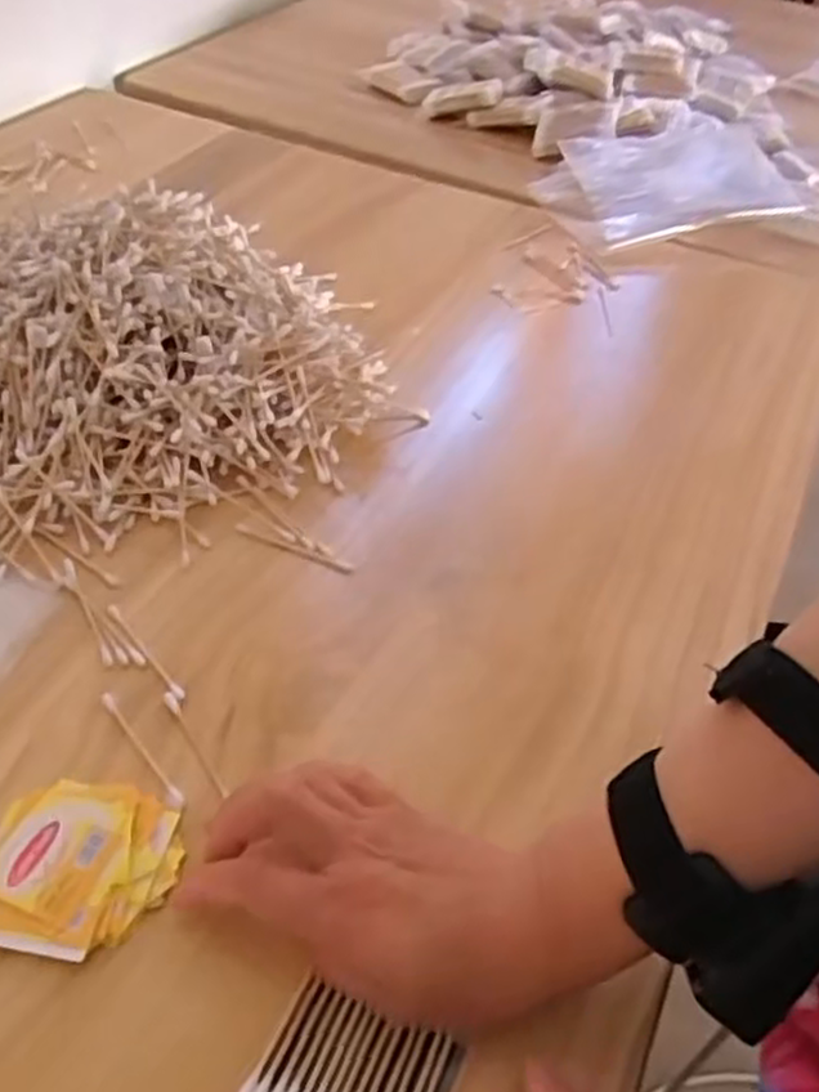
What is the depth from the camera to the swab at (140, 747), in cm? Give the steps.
Edge pixels: (102, 694), (183, 808)
Actual size across the line of sight ≈ 6.2 cm
Size in the image = sqrt((183 - 102)^2 + (808 - 694)^2) = 140 px
Focal length ≈ 920 px
Distance from the camera = focal length * actual size / size in the image = 920 * 6.2 / 140 = 40.7 cm
